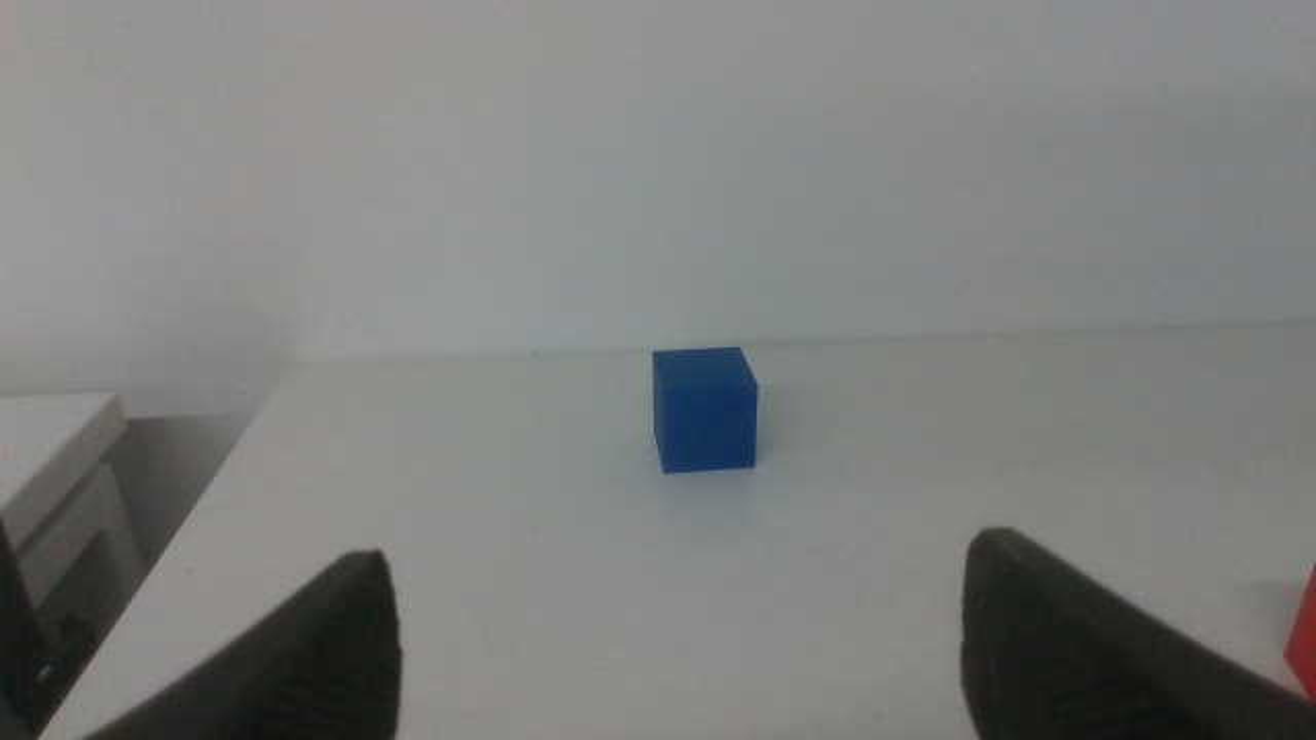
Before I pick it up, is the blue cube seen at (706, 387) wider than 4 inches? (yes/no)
no
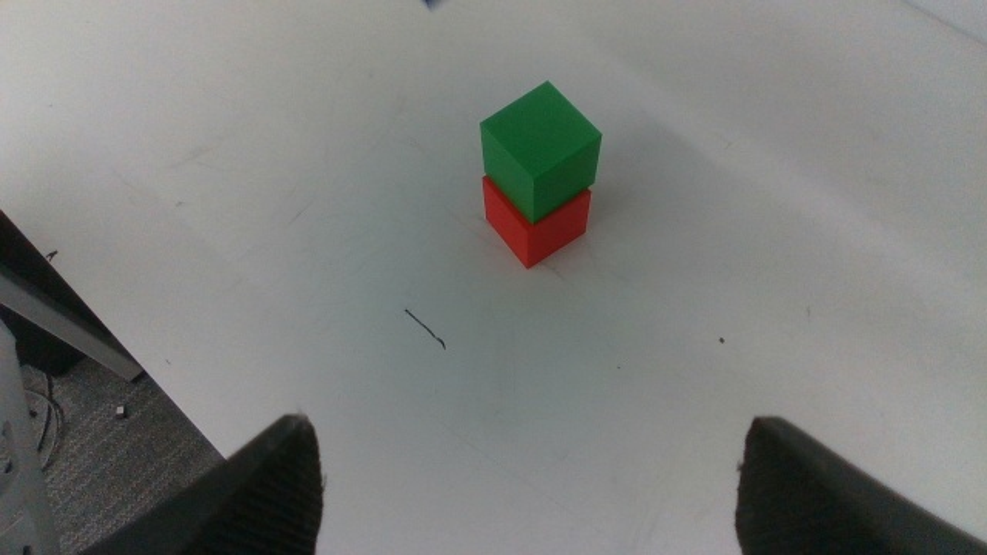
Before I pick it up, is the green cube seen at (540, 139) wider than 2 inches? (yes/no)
yes
